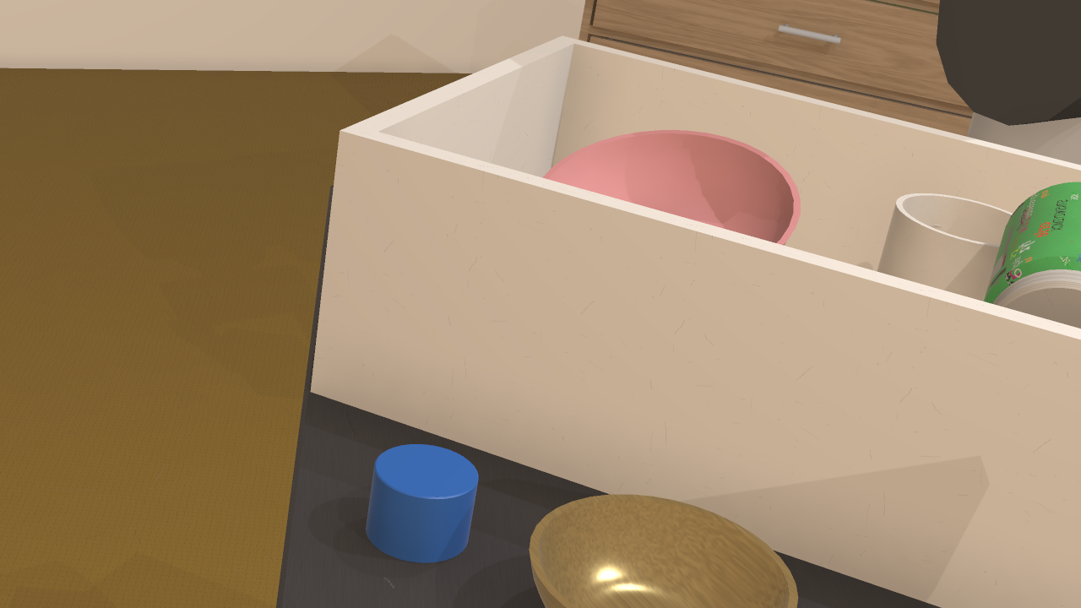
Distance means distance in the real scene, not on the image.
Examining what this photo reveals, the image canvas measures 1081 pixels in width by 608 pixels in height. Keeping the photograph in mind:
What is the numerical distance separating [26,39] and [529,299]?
3.153 meters

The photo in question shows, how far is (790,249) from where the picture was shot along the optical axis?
0.536 meters

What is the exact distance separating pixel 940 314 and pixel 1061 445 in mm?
64

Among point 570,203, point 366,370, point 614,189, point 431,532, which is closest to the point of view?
point 431,532

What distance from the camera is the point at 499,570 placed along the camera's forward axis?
20.65 inches

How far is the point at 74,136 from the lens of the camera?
305.3cm

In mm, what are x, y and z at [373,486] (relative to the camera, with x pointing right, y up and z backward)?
(-61, -67, -522)

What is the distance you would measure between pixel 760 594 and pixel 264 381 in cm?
175.0

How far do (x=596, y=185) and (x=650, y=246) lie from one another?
0.412 ft

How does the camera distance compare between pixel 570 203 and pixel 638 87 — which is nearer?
pixel 570 203

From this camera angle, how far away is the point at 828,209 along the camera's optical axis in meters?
0.773

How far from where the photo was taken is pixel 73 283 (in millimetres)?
2388

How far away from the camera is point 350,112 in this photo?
3541 millimetres

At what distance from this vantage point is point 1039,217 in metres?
0.589

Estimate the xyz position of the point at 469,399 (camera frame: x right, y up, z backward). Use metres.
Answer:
(-0.030, -0.040, -0.598)

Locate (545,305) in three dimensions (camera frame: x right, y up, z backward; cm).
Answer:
(0.2, -0.1, -57.1)

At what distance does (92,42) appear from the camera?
3.495 metres

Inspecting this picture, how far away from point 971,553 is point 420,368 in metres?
0.232

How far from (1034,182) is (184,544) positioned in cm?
129.1

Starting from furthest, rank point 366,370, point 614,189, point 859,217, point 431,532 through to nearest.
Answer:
point 859,217, point 614,189, point 366,370, point 431,532

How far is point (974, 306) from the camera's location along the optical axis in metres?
0.513

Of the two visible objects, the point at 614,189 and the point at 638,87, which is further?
the point at 638,87

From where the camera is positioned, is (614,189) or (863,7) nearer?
(614,189)
